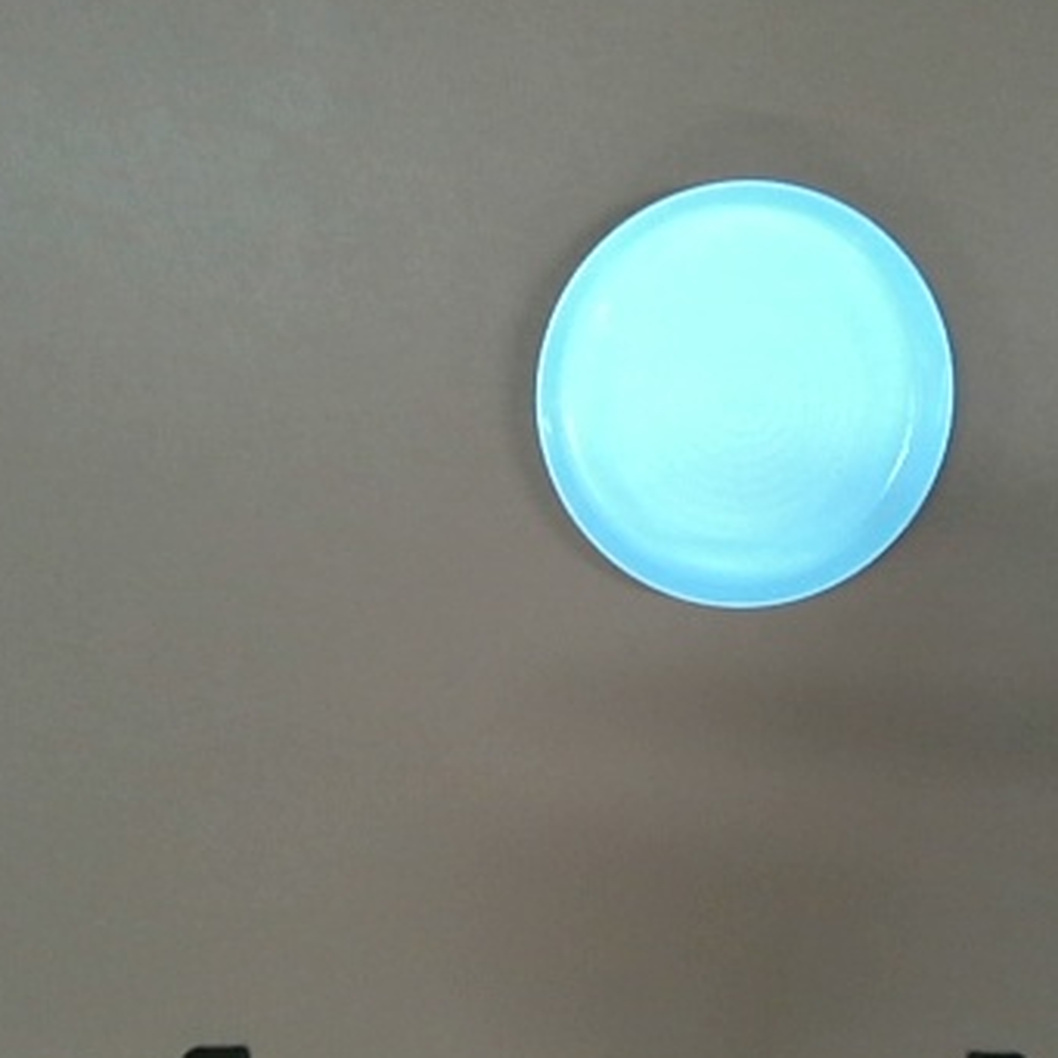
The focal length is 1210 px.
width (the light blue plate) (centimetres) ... 18.5
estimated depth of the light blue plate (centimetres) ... 54.4
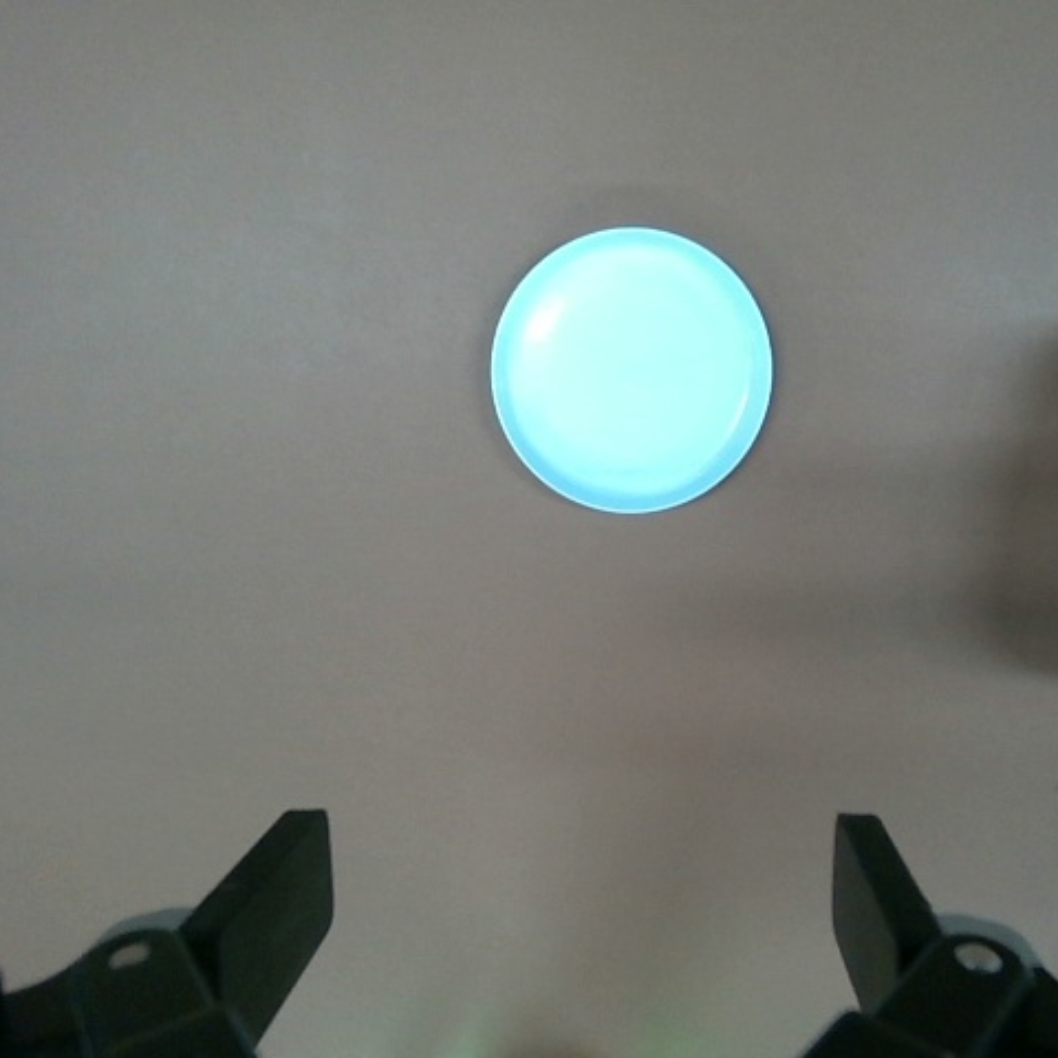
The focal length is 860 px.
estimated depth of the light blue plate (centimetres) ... 57.4
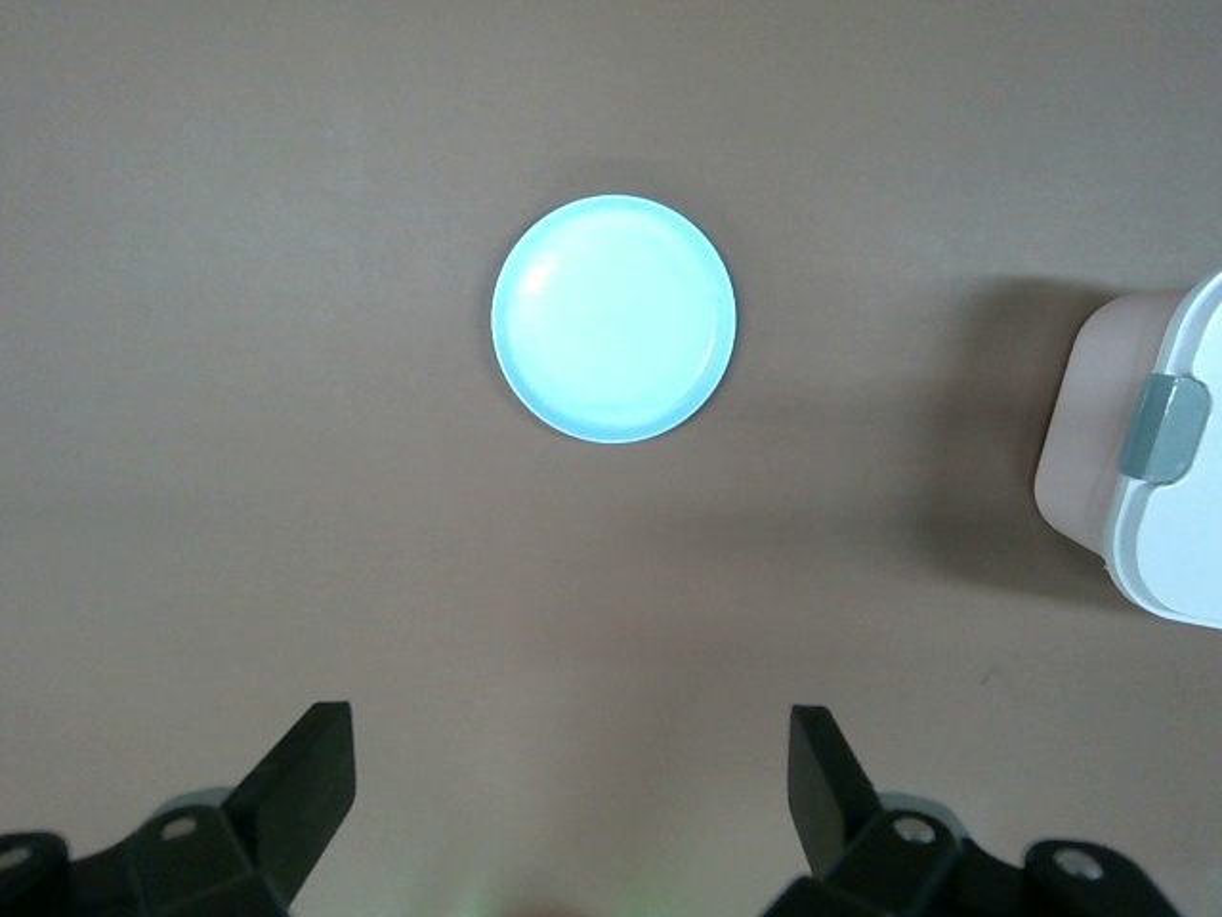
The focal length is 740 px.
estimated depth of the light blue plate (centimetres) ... 57.2
